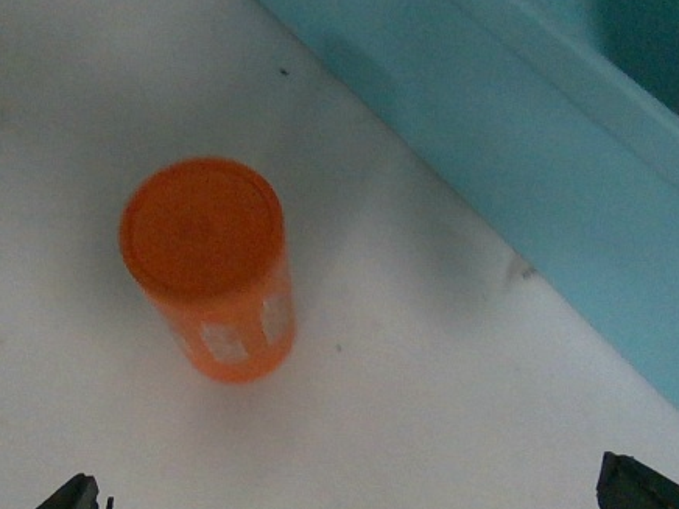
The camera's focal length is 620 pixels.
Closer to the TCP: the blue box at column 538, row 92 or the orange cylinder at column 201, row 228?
orange cylinder
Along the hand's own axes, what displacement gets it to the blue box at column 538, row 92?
6.7 cm right / 4.3 cm up / 11.1 cm forward
